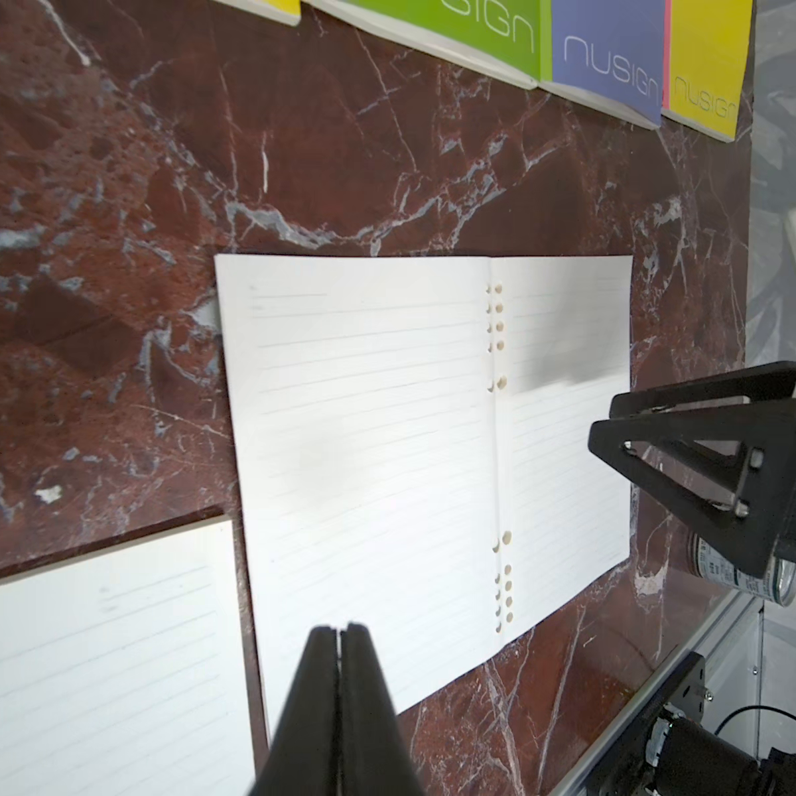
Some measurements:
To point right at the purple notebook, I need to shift 16.0 cm to the right and 14.9 cm up.
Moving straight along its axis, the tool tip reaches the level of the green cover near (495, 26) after 20.4 cm.
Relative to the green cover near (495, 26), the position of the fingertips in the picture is lower.
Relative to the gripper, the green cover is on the right.
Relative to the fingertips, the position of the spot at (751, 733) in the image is lower.
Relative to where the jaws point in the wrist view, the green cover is 14.0 cm up.
